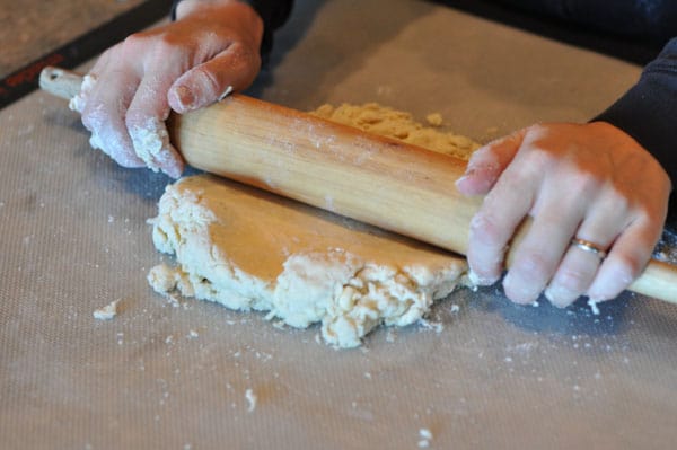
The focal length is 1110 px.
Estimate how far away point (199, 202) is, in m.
0.559
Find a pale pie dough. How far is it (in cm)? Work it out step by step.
Position in the image: (301, 253)
Opposite edges: (155, 241), (466, 266)
Size in pixels = √((466 − 155)² + (266 − 241)²) = 312 px
Real size ≈ 15.0 cm
Distance from the camera = focal length × real size ÷ size in pixels = 1110 × 15.0 ÷ 312 = 53.4 cm
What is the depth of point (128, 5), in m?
0.780
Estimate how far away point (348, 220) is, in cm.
56.1
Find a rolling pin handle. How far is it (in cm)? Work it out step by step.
Position in the image: (60, 82)
Opposite edges: (40, 76), (79, 87)
Size in pixels = √((79 − 40)² + (87 − 76)²) = 41 px
Real size ≈ 2.3 cm
Distance from the camera = focal length × real size ÷ size in pixels = 1110 × 2.3 ÷ 41 = 62.3 cm
